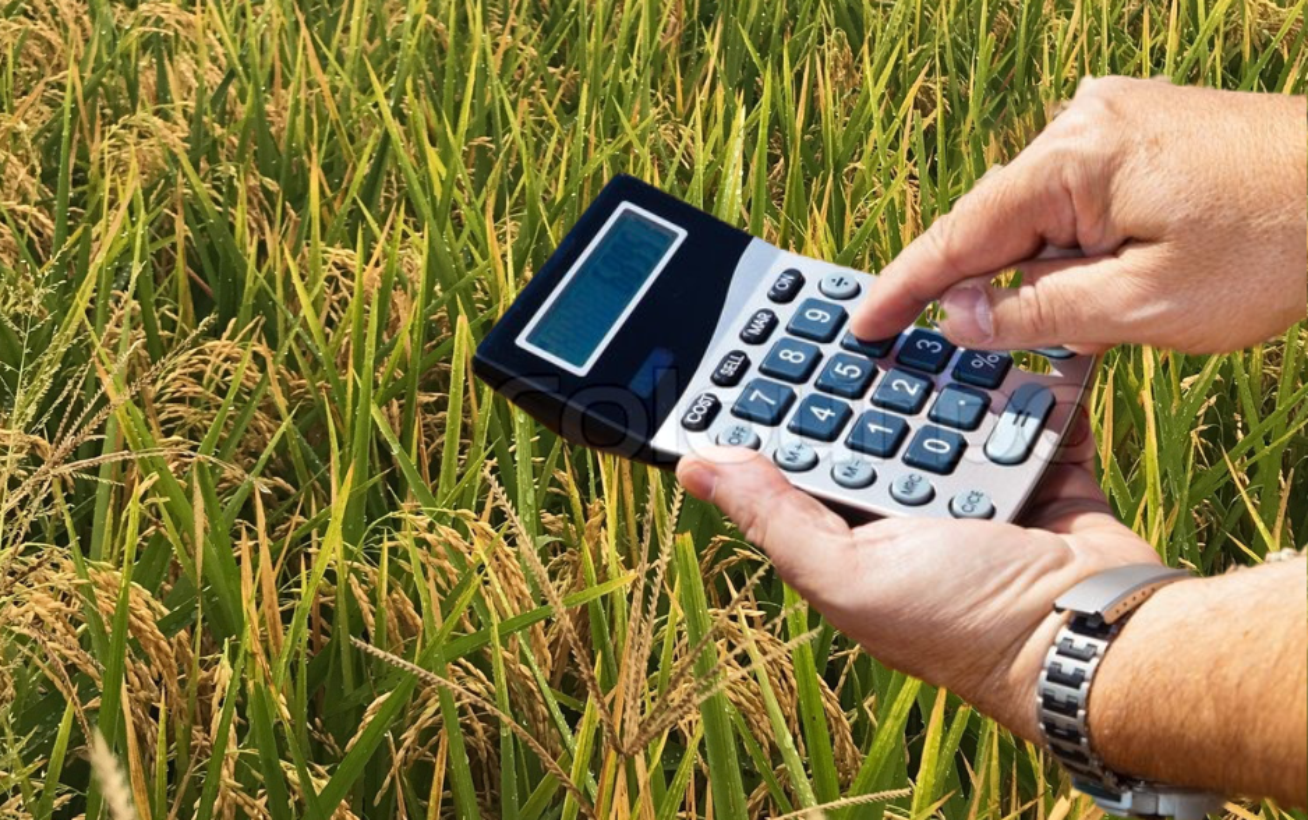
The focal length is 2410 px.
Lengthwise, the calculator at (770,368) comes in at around 17.0 cm.
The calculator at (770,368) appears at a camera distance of 73.6 cm.
